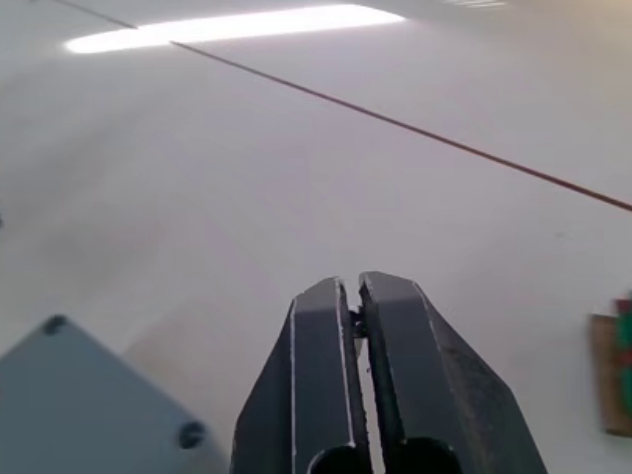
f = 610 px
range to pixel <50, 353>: 15.8 centimeters
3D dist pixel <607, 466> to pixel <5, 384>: 16.9 centimeters
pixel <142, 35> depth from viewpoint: 44.3 centimeters
